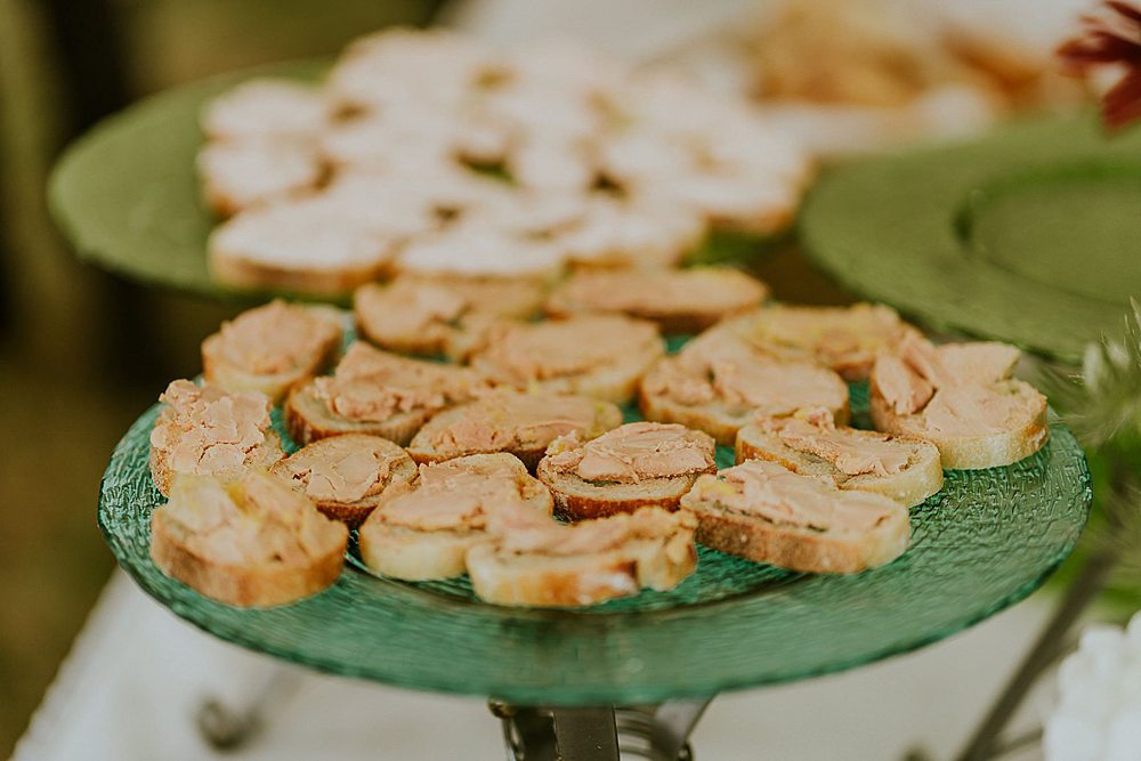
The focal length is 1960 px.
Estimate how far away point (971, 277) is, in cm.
83.2
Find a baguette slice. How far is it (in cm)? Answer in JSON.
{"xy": [795, 519], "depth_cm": 63.3}
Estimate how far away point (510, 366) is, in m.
0.770
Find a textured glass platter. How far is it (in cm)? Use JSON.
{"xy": [647, 626], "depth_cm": 59.8}
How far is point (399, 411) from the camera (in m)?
0.730
